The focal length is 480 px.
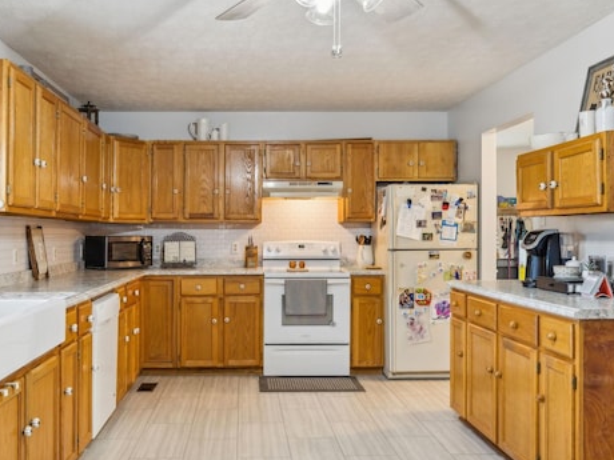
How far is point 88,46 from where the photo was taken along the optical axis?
10.2ft

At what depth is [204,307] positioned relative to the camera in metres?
4.28

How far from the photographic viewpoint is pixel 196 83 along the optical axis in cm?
392

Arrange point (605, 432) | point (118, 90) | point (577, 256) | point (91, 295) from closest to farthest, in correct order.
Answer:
1. point (605, 432)
2. point (91, 295)
3. point (577, 256)
4. point (118, 90)

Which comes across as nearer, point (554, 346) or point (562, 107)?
point (554, 346)

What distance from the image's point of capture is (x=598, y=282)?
8.10 ft

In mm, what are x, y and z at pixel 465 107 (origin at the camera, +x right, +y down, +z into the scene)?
(1471, -1151, 4684)

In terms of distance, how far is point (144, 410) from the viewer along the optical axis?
11.2ft

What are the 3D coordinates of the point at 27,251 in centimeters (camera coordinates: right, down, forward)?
(-200, 15, 330)

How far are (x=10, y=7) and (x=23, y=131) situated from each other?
0.70 meters

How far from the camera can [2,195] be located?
231 cm

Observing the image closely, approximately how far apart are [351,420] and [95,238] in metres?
2.70

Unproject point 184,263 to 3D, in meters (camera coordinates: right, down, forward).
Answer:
(-1.20, 0.33, 4.64)

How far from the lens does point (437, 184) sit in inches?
183

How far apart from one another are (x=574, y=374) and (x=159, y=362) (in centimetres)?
328

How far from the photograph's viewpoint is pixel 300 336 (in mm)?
4289

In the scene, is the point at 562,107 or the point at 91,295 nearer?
the point at 91,295

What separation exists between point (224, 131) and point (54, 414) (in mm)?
3124

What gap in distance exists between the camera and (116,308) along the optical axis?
3.22 metres

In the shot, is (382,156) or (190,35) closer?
(190,35)

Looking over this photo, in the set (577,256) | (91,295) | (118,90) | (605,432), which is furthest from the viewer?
(118,90)

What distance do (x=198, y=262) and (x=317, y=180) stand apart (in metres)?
1.45

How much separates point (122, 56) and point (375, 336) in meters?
3.12
